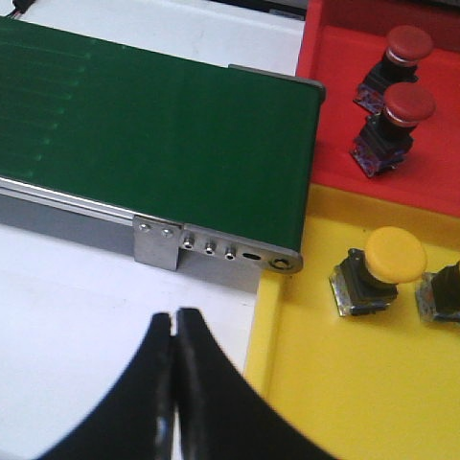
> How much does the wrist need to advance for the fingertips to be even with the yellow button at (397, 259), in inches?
6.6 in
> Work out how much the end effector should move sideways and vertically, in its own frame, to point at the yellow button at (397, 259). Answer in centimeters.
13.3 cm right and 5.5 cm down
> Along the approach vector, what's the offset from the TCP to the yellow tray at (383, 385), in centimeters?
16.8 cm
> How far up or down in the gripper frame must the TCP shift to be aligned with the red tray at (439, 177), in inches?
1.6 in down
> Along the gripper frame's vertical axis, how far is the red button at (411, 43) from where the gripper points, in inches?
2.7 in up
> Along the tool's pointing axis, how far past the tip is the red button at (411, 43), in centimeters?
32.3 cm
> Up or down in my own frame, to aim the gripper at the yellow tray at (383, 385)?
down
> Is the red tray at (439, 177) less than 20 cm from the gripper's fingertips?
nope
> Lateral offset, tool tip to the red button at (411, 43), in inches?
7.5 in right
